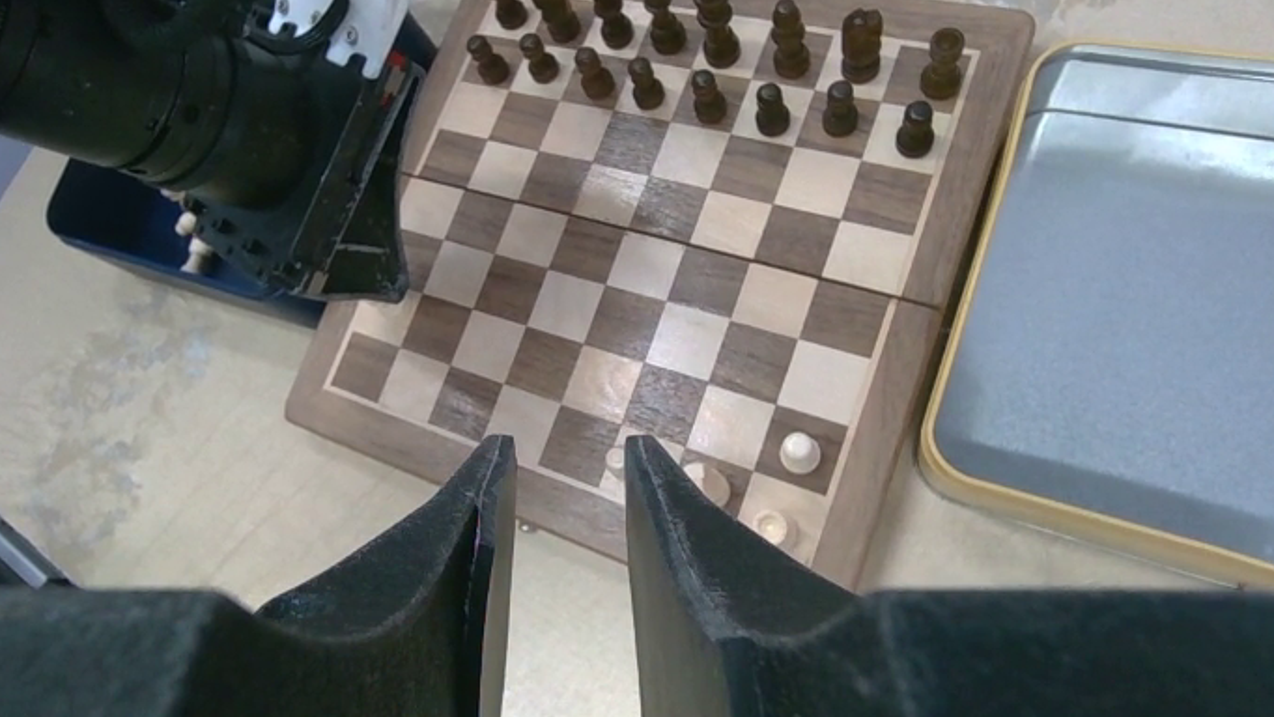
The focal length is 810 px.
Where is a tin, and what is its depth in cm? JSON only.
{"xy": [1153, 262], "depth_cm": 33.4}
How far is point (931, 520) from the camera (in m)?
0.337
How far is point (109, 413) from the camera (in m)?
0.488
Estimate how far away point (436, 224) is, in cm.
41.9
